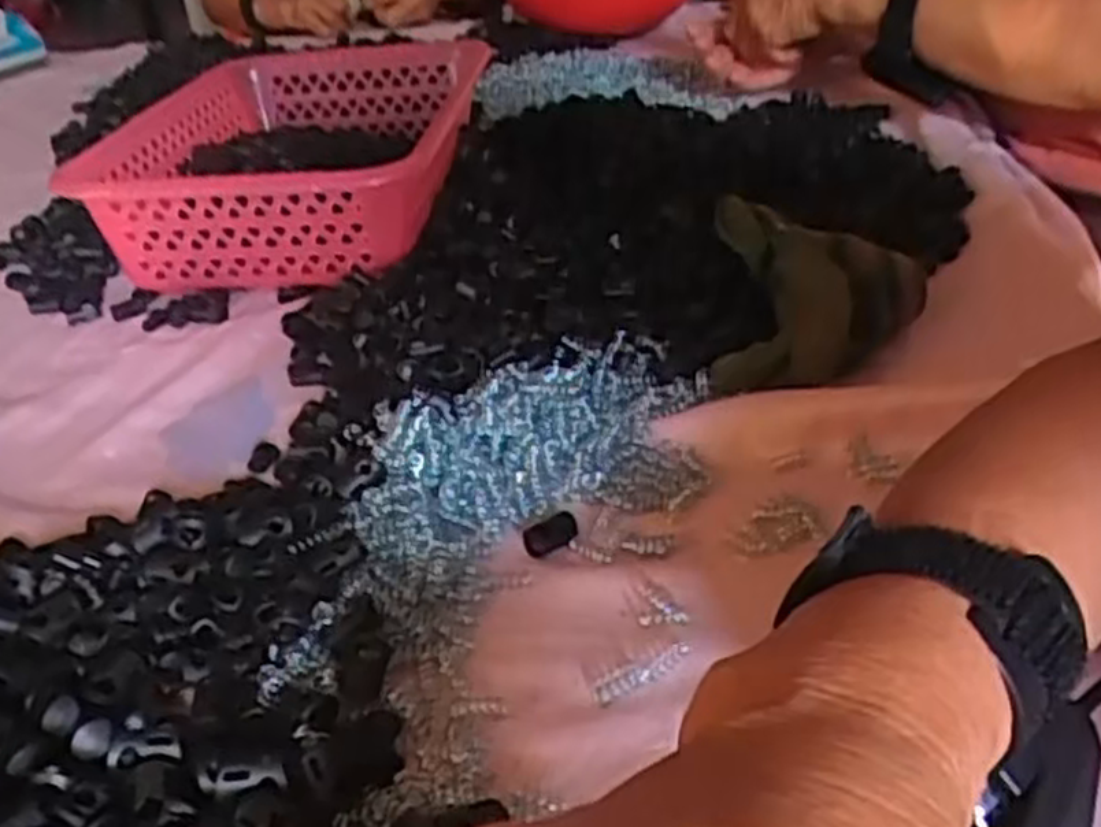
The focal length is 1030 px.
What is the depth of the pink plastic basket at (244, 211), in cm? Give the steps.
Edges: (49, 186), (455, 153)
Actual size ~ 27.3 cm
Apparent size = sqrt((455 - 49)**2 + (186 - 153)**2) = 407 px
Depth = focal length * actual size / apparent size = 1030 * 27.3 / 407 = 69.1 cm
